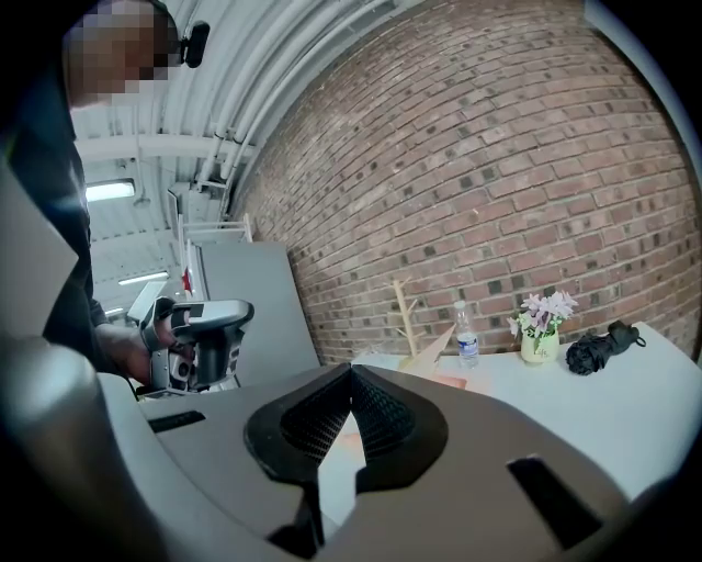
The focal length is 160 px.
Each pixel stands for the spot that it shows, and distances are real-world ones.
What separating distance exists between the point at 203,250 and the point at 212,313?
739 mm

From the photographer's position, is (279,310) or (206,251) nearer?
(206,251)

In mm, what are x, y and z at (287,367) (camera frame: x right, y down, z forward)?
(-355, 482, 841)

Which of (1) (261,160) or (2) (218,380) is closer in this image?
(2) (218,380)

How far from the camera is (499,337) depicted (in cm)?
43.8

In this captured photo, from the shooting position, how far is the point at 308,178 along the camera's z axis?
0.87 meters

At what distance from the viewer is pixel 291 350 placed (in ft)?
2.90

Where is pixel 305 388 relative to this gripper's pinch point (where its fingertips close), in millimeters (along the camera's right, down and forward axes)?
(-15, -1, -35)

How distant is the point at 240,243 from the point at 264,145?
3.643ft

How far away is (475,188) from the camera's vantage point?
0.41 m

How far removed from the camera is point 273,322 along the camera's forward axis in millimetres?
846

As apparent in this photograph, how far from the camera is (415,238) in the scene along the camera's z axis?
58.0 cm

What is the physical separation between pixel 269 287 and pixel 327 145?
0.84 metres

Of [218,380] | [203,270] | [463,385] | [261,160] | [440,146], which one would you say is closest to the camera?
[218,380]

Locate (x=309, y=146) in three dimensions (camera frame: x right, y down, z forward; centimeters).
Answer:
(-24.6, -81.6, 81.7)

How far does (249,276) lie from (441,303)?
0.91 metres

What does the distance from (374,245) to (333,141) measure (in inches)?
24.09

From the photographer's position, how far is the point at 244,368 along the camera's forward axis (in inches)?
26.26

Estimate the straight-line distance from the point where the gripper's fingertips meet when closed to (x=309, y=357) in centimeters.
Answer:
98.5

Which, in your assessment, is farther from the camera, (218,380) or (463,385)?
(463,385)

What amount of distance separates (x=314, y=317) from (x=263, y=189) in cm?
117.6

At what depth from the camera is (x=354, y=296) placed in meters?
0.81

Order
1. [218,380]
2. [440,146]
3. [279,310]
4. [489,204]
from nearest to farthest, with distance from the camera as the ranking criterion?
1. [218,380]
2. [489,204]
3. [440,146]
4. [279,310]

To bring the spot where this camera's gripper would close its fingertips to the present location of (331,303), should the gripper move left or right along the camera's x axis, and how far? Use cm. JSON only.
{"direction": "left", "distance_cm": 10.1}

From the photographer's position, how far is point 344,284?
839 millimetres

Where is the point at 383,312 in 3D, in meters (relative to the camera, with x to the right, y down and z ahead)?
(0.146, 0.136, 0.724)

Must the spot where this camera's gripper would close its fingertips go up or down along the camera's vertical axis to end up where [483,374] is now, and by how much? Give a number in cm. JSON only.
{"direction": "down", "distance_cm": 22.8}
